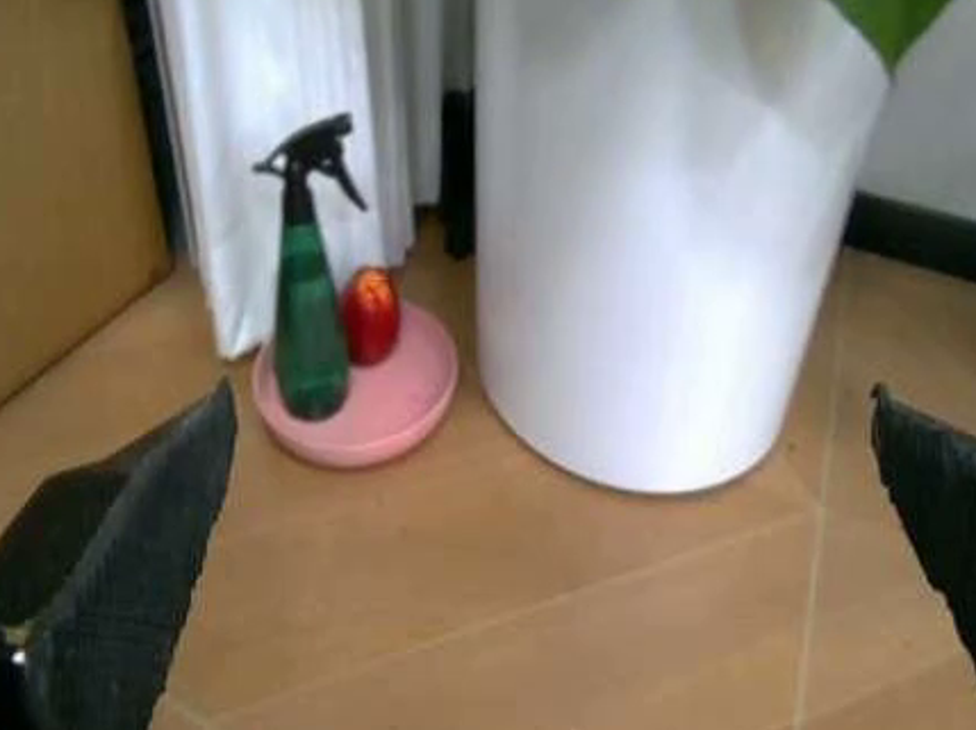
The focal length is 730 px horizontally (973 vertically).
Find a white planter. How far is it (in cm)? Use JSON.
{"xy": [676, 171], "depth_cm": 54.4}
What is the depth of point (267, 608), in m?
0.615
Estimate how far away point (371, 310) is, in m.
0.763
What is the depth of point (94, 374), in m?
0.799
